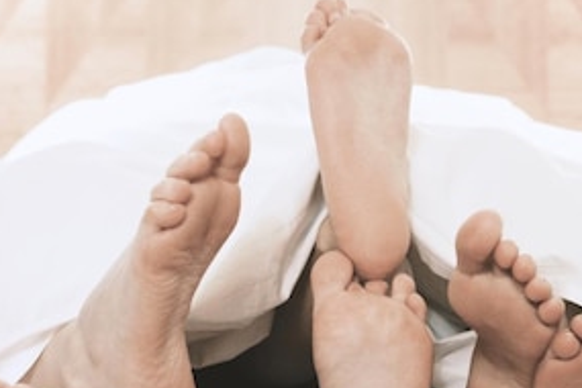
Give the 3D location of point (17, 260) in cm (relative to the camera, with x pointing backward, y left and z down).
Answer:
(-94, 23, 6)

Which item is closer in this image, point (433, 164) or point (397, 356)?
point (397, 356)

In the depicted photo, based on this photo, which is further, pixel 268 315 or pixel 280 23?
pixel 280 23

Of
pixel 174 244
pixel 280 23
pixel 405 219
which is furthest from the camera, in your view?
pixel 280 23

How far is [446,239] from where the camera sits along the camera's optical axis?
902mm

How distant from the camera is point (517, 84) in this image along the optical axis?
2306mm

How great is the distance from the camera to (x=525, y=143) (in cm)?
95

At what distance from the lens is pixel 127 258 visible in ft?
2.41

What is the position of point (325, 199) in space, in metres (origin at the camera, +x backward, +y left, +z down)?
(-0.90, -0.03, 0.00)

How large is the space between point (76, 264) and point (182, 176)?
253mm

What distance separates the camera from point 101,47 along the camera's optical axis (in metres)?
2.33

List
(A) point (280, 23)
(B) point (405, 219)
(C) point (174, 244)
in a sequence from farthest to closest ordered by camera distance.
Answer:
(A) point (280, 23) > (B) point (405, 219) > (C) point (174, 244)

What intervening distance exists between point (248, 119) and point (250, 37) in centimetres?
121

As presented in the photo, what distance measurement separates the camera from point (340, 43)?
0.94m

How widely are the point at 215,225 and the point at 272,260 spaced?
0.16m

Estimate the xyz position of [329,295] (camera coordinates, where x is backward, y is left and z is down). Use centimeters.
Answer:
(-83, -3, 8)

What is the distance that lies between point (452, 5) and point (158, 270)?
1.72m

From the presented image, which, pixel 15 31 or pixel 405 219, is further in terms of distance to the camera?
pixel 15 31

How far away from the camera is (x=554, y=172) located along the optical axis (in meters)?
0.91

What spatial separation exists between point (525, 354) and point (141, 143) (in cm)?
50

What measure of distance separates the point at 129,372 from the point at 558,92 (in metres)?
1.73

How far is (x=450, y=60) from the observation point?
230cm

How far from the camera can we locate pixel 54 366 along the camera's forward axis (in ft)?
2.76
